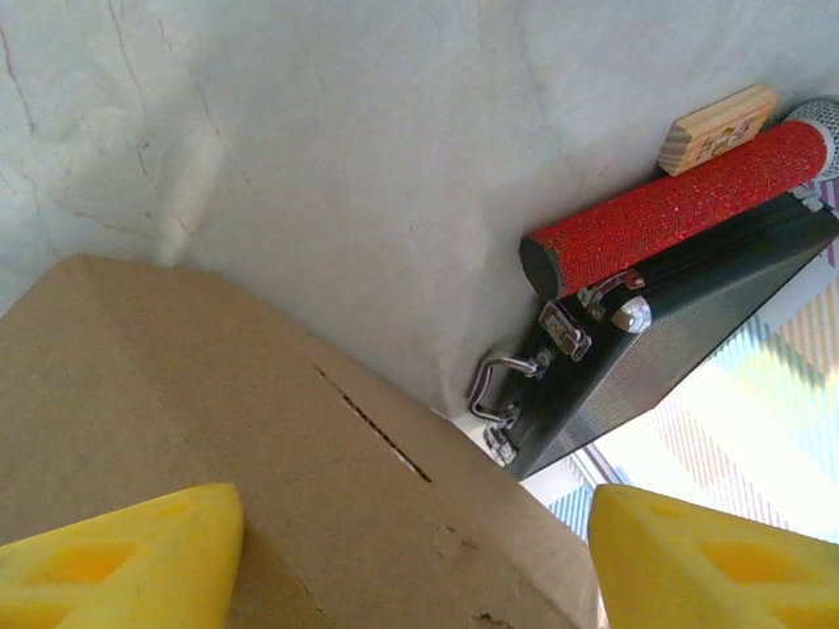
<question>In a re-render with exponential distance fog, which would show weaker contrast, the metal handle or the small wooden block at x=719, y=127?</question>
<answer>the metal handle</answer>
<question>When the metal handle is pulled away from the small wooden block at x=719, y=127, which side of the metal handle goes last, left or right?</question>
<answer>right</answer>
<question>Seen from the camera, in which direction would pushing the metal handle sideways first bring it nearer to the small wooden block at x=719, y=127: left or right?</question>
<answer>right</answer>
